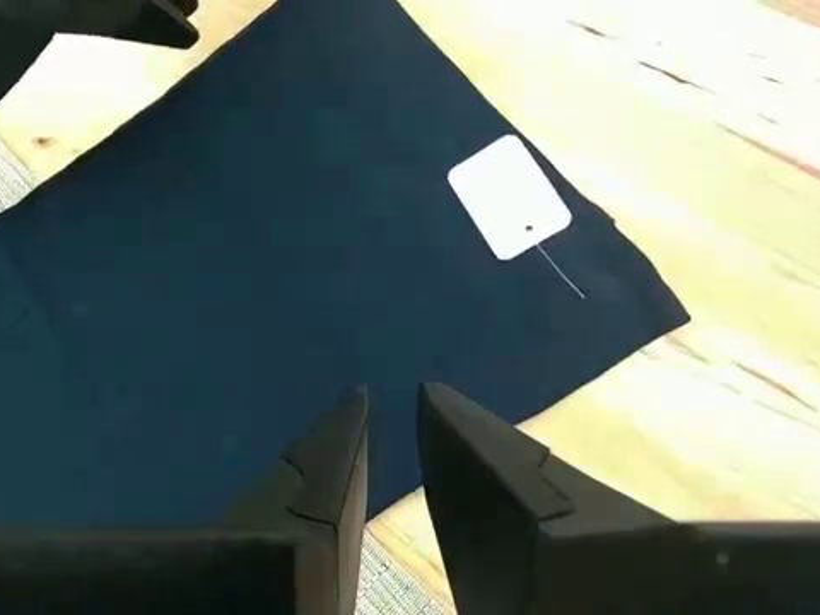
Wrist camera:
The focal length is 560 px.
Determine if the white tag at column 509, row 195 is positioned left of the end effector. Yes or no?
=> no
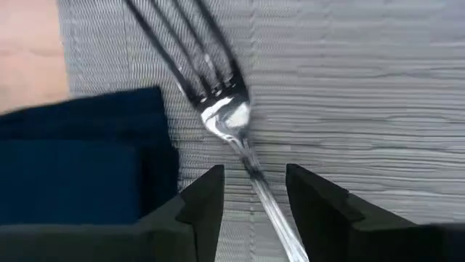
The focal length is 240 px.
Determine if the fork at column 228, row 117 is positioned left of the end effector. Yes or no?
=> yes
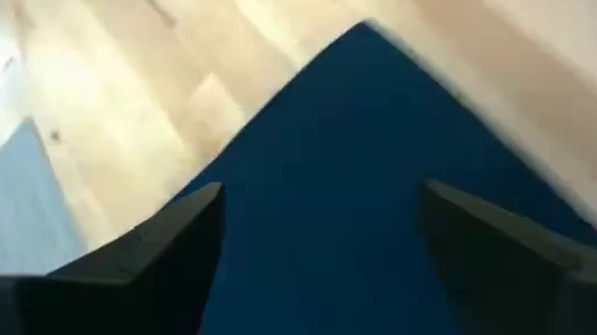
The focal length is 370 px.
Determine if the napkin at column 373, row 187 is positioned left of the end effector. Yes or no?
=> no
